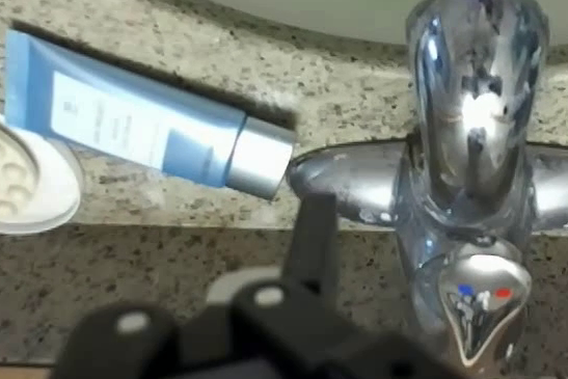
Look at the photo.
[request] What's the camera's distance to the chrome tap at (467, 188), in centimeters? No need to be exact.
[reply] Close to 24 centimeters.
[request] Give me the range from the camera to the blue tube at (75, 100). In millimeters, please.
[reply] I'd say 308 millimeters.
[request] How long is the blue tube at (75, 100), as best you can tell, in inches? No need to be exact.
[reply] I'd put the blue tube at (75, 100) at 5 inches.
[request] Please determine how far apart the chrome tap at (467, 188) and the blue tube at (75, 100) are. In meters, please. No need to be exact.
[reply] Around 0.17 meters, point to point.
